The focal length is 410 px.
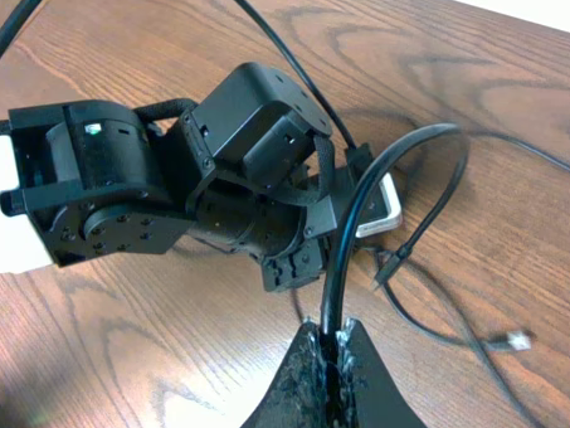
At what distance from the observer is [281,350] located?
41.9cm

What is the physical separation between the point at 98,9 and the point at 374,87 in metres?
0.556

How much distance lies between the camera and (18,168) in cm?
20.5

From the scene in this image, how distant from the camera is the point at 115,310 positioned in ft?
1.698

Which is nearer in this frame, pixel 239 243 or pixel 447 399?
pixel 239 243

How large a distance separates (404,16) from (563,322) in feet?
1.278

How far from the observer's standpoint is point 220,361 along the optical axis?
44.1 centimetres

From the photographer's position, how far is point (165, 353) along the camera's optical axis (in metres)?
0.470

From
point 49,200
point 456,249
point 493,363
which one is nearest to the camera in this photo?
point 49,200

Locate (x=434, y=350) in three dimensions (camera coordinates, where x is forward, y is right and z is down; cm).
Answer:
(36.2, 13.7, 12.5)

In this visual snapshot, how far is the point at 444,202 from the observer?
0.402 m

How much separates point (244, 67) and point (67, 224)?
12.4cm

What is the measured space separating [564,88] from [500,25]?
0.108 meters

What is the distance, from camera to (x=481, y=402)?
334 mm

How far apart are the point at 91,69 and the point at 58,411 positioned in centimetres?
51.1

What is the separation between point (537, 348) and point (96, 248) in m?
0.347

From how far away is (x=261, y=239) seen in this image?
30.4 centimetres

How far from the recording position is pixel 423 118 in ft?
1.448

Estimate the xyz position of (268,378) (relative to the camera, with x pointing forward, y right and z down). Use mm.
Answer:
(415, -15, 166)

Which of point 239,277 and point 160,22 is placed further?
point 160,22

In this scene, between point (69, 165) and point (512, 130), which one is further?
point (512, 130)

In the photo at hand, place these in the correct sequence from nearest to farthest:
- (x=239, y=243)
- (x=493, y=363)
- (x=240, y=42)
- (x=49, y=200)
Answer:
(x=49, y=200), (x=239, y=243), (x=493, y=363), (x=240, y=42)

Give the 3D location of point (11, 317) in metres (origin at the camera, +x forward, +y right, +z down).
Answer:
(0.579, -0.363, 0.139)
